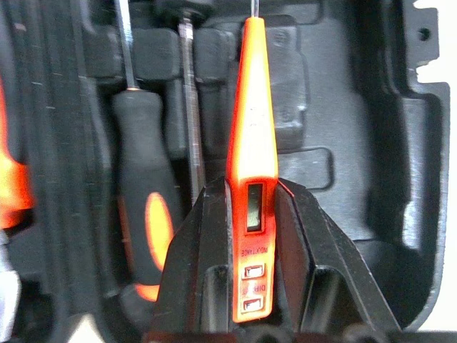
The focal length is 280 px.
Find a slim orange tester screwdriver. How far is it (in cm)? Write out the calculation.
Position in the image: (251, 186)
Edges: (227, 161), (277, 161)
Size in the image = 277 - 227 = 50 px
True size: about 1.6 cm
Depth = focal length * true size / size in the image = 280 * 1.6 / 50 = 9.0 cm
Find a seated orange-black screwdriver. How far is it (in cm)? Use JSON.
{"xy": [146, 208], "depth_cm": 10.5}
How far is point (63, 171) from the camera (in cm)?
10.1
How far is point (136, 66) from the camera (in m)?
0.11
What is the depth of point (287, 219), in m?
0.08
